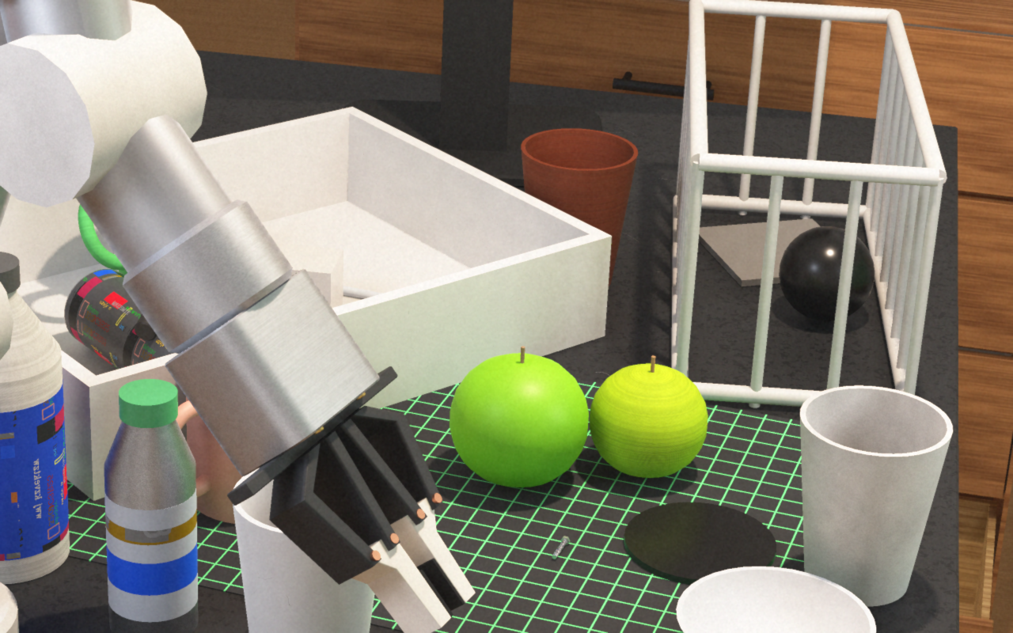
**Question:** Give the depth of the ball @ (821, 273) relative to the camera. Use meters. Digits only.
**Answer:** 1.57

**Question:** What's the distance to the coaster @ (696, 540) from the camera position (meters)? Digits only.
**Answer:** 1.32

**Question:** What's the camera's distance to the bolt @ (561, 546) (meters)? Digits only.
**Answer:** 1.31

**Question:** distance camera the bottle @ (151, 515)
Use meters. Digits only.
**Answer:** 1.18

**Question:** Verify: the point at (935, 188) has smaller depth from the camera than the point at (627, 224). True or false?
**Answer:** true

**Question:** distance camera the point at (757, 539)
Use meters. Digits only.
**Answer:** 1.33

